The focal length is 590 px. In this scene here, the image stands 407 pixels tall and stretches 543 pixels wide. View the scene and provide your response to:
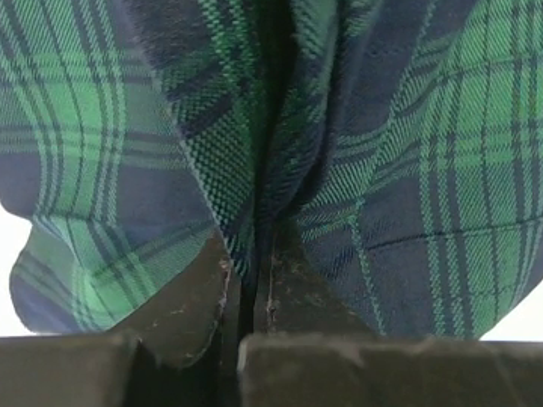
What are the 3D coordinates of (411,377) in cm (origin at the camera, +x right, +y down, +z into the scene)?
(0.8, 0.9, 3.3)

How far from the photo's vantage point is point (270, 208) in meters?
0.133

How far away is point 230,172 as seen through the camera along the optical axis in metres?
0.120

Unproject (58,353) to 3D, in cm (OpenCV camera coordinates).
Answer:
(-1.2, 0.8, 3.4)

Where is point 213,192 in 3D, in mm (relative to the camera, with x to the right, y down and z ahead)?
(-12, -2, 119)

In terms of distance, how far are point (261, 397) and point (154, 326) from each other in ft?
0.167

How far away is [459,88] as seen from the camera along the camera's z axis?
0.154 meters

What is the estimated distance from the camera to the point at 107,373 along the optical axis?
3.6 cm

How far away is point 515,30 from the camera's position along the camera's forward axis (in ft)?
0.494

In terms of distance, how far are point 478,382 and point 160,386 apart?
0.025 meters

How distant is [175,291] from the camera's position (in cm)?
9.5

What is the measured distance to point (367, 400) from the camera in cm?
3.2

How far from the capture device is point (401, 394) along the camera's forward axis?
0.106ft

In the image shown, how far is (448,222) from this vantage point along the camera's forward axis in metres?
0.166
